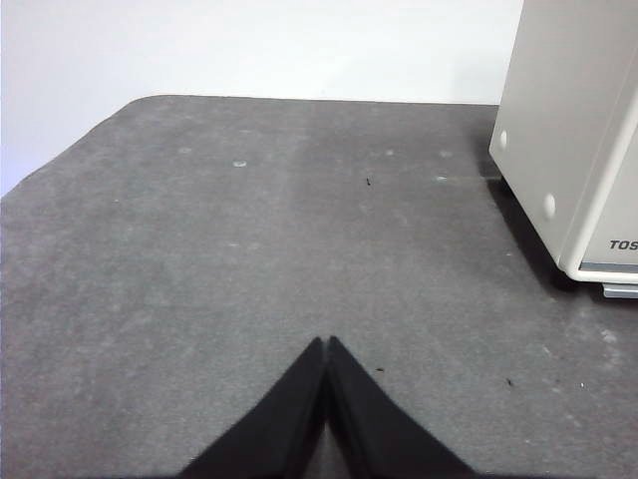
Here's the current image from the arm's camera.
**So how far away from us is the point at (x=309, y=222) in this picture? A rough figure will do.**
About 40 centimetres

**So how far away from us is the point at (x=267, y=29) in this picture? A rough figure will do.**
About 65 centimetres

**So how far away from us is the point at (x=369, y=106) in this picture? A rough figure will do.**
About 68 centimetres

